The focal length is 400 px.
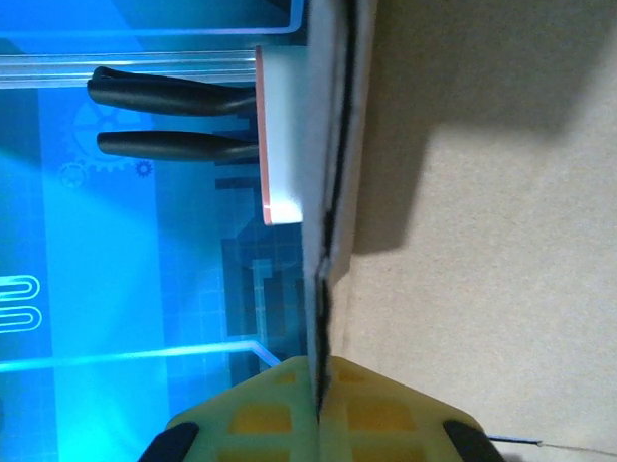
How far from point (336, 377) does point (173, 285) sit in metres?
0.667

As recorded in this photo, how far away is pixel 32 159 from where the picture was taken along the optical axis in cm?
68.6

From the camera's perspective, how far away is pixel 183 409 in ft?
2.276

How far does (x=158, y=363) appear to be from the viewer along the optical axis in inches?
27.29

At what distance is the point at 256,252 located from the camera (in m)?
0.711

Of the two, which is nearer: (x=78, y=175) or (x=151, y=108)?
(x=151, y=108)

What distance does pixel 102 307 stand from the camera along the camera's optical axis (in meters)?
0.689

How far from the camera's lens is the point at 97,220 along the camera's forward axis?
2.271ft

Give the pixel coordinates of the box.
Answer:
(493,188)

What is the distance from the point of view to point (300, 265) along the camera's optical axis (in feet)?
2.352

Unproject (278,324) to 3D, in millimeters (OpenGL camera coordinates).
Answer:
(-54, -169, -710)

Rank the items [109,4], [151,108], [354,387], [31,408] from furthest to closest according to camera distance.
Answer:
[31,408] > [109,4] > [151,108] > [354,387]

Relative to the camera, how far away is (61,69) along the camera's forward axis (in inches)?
26.42

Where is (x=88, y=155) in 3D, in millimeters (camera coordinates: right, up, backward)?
(-388, 133, -694)

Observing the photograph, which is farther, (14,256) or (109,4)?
(14,256)

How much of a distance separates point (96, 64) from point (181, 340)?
498 millimetres

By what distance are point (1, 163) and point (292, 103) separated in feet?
2.180

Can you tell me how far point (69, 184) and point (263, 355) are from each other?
455 millimetres
